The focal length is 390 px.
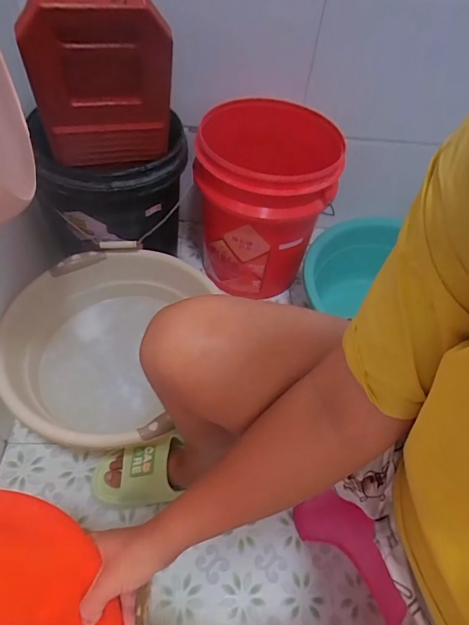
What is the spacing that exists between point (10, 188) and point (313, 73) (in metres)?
0.71

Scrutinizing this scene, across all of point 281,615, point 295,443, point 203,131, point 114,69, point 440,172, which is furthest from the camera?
point 203,131

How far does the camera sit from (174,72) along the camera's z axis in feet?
2.07

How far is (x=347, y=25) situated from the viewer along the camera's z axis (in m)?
0.82

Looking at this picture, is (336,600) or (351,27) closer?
(336,600)

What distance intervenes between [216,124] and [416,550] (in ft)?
2.59

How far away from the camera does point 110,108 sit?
0.62 m

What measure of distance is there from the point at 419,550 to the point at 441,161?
32.2 cm

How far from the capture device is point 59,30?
50.8cm

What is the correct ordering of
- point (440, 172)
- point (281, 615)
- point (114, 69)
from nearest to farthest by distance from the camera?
point (440, 172) < point (114, 69) < point (281, 615)

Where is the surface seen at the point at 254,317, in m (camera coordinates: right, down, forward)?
(0.020, 0.005, 0.374)

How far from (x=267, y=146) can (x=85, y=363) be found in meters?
0.57

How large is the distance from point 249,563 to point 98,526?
277 mm

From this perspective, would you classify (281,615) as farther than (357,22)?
No

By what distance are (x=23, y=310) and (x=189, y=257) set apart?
1.482ft

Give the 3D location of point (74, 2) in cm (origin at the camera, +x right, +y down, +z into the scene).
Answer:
(-19.1, -37.0, 46.7)

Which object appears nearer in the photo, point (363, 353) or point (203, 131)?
point (363, 353)

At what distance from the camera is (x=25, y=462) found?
74.4 centimetres

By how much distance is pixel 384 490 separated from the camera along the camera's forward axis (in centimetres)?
39.6

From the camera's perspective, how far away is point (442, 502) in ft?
0.91

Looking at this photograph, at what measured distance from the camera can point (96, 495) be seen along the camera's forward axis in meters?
0.70

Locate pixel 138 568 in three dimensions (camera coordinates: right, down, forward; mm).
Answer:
(-91, 241, 369)

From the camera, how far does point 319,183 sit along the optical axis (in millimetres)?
757
